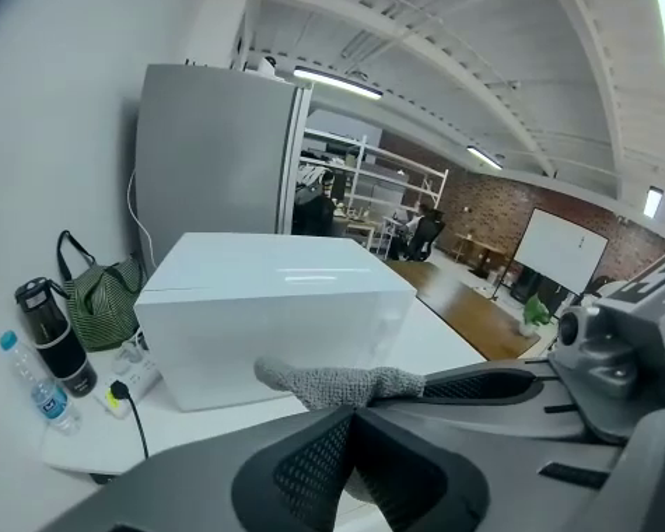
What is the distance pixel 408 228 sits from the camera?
129.28 inches

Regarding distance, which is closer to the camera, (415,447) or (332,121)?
(415,447)

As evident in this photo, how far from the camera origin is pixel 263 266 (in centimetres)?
35.9

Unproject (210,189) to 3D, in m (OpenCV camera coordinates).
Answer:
(-0.417, -0.266, 0.677)

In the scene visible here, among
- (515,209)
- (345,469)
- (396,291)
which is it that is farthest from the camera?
(515,209)

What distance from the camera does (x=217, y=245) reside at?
0.409 m

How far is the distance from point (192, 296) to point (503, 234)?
200.36 inches

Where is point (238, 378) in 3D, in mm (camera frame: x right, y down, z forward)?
(-160, 182, 310)

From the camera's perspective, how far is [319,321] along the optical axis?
325 millimetres

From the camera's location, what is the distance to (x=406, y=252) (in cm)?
322.6

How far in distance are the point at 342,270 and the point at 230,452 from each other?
0.354 meters

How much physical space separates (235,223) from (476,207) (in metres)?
5.107

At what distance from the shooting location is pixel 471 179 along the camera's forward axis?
428.9 centimetres

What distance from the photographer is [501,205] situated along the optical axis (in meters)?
3.678

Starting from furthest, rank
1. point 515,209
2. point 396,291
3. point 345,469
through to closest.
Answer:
point 515,209 → point 396,291 → point 345,469

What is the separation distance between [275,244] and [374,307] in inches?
10.06

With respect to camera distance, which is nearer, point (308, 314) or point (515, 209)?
point (308, 314)

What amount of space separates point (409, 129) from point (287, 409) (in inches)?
178.00

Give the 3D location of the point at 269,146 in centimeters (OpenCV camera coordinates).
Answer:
(-22.7, -42.6, 71.0)

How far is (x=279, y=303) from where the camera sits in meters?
0.286

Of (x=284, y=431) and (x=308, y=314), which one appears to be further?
(x=308, y=314)

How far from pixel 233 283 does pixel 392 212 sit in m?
3.929

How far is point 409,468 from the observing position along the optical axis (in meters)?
0.049
